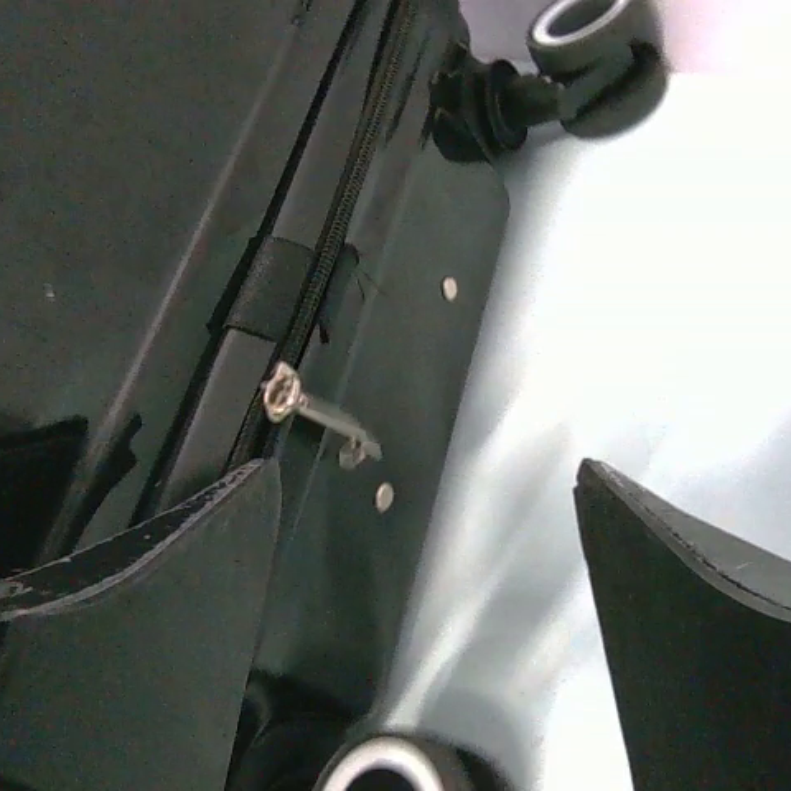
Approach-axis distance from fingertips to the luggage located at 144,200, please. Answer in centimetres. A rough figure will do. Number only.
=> 7
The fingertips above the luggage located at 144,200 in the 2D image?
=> no
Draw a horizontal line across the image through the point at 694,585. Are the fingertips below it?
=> no
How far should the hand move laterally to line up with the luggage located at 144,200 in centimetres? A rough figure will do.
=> left by 8
